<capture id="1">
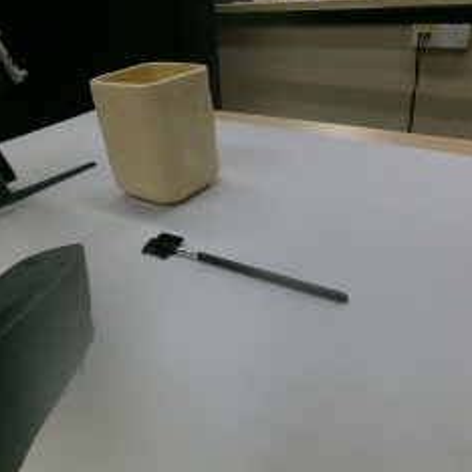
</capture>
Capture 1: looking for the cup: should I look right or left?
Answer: left
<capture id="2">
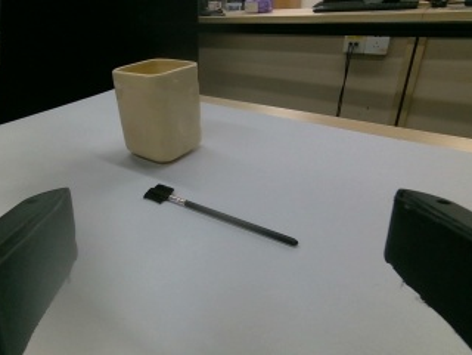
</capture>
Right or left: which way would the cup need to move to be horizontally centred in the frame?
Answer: right
